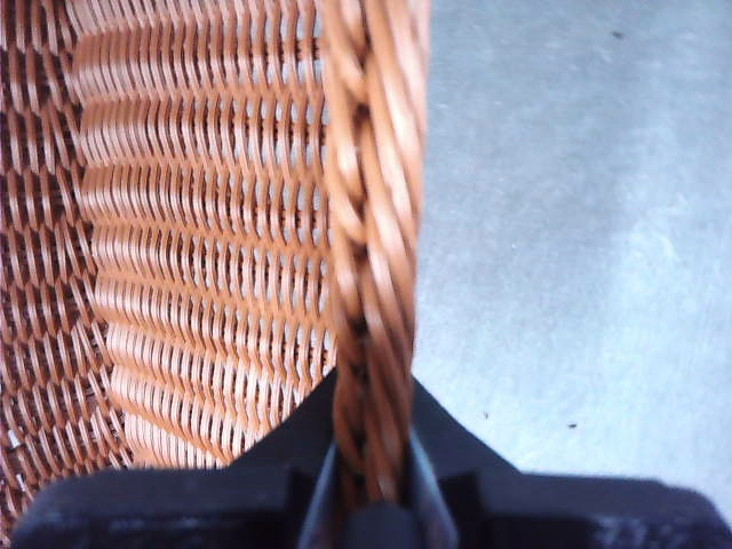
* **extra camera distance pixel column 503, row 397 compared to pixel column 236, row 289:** 14.7 centimetres
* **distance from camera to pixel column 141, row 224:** 21.9 centimetres
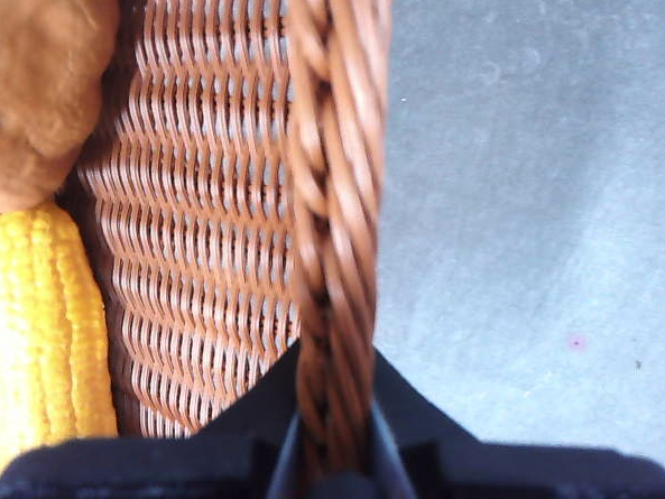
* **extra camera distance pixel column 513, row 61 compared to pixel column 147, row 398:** 9.8 centimetres
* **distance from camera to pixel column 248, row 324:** 17.9 centimetres
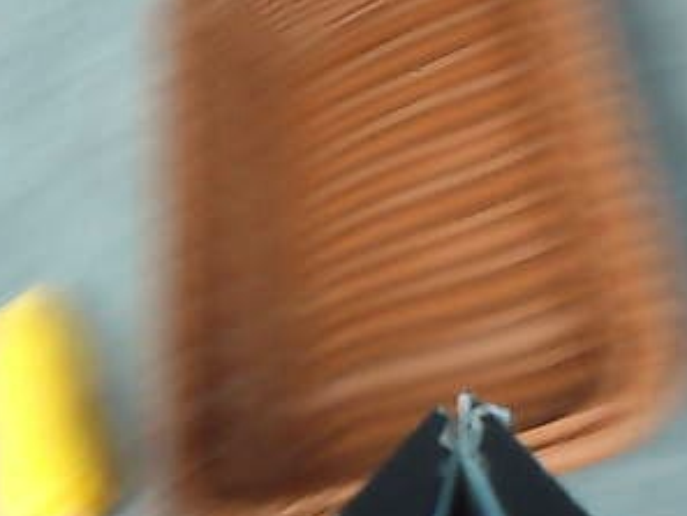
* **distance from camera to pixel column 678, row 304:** 36.9 centimetres
